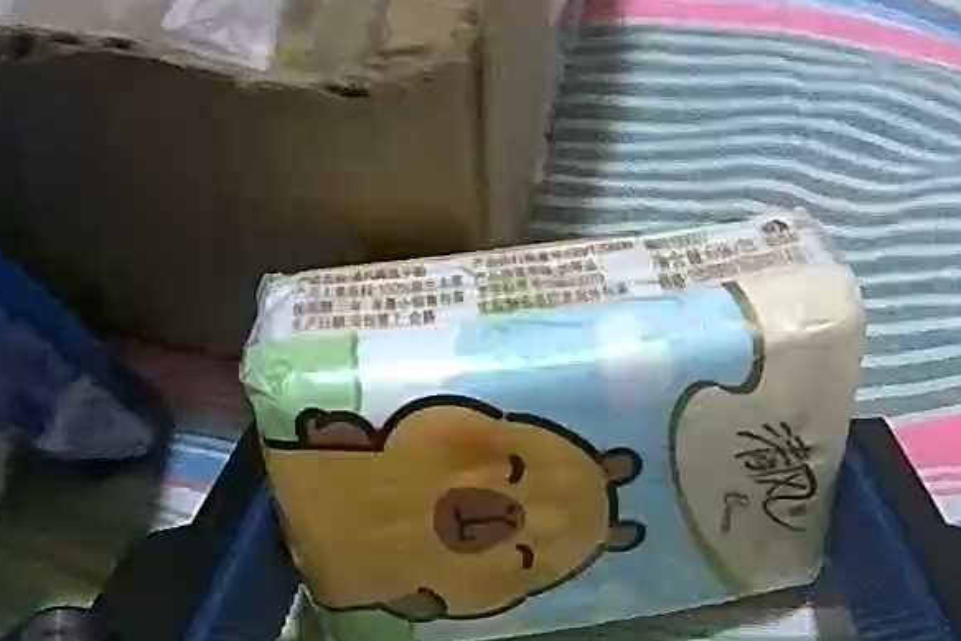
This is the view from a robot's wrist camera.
[request] How far does the box at (188, 114) lie from the point of view of this shot? [millimeters]
If something is missing from the image, reply "can't see it".
[reply] 106 mm
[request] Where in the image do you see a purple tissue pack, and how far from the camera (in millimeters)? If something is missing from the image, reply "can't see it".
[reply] can't see it
[request] Can the camera see the tissue pack right now? True or false?
[reply] true
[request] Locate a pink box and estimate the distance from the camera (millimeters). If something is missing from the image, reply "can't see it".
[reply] can't see it
